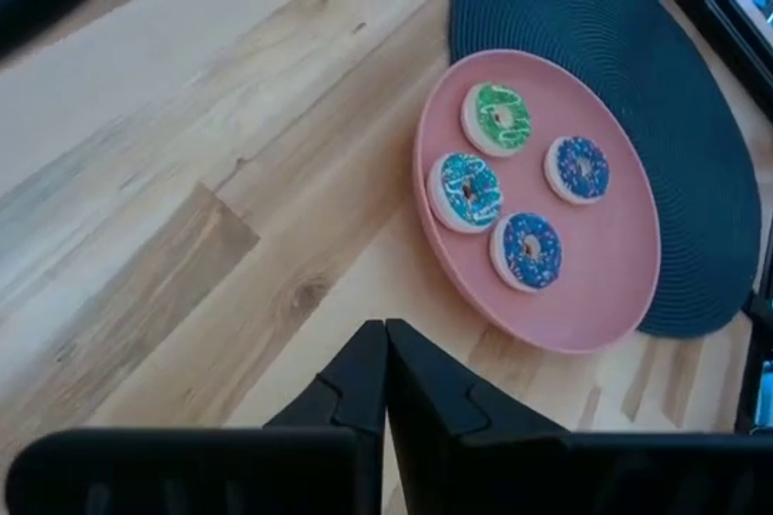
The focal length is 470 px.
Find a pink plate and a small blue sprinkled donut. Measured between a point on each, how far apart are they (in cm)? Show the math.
Pink plate: pixel (589, 309), depth: about 29.9 cm
Small blue sprinkled donut: pixel (524, 249), depth: about 27.9 cm
Difference across the image: about 6.3 cm
Depth difference = 29.9 - 27.9 = 2.0 cm
Total distance = sqrt(difference across the image^2 + depth difference^2) = sqrt(6.3^2 + 2.0^2) = 6.6 cm
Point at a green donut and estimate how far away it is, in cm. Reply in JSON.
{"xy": [503, 113], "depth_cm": 29.8}
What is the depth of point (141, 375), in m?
0.19
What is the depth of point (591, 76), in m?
0.40
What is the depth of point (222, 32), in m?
0.25
